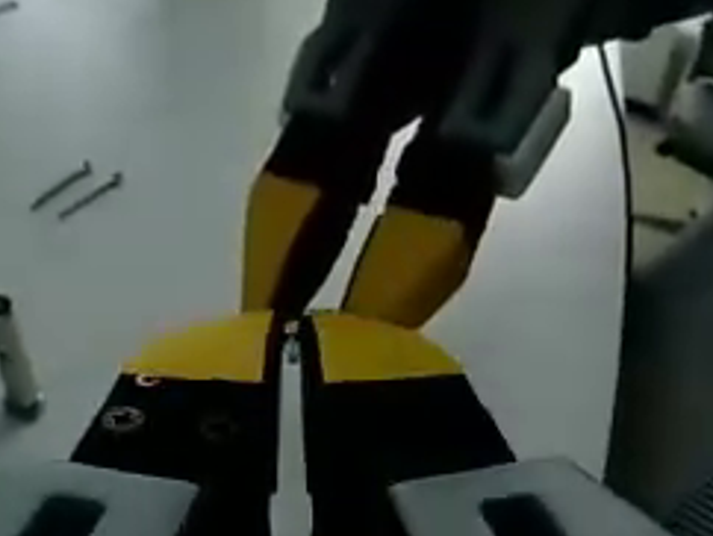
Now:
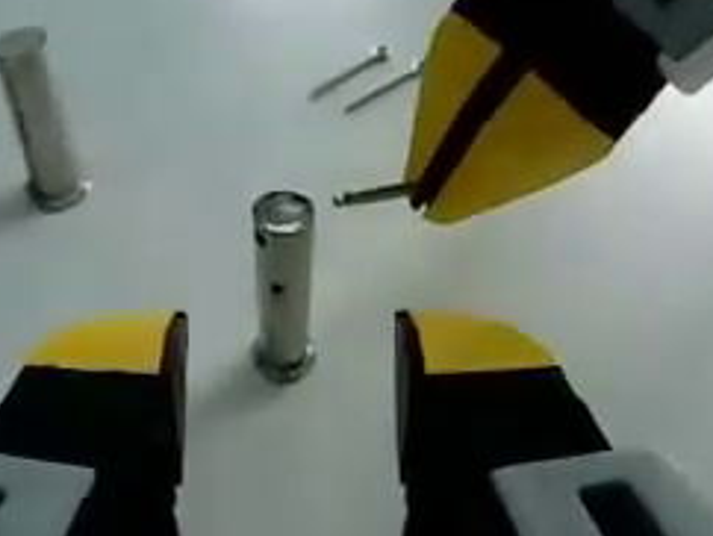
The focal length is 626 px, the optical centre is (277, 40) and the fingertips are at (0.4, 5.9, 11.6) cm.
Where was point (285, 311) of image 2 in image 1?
[14, 371]
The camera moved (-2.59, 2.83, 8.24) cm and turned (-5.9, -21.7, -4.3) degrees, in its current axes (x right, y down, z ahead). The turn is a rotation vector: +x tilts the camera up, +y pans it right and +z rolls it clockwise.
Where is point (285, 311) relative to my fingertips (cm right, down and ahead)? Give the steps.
Match in image 1: (14, 371)
Lens distortion: too large to triangulate
Estimated depth ≈ 14.1 cm
Right of the camera ≈ 0.2 cm
Down from the camera ≈ 6.5 cm
From the fingertips = (right, down, depth) − fingertips = (0.2, 6.5, 14.1) − (0.4, 5.9, 11.6) = (-0.2, 0.6, 2.5) cm
Between the fingers? no
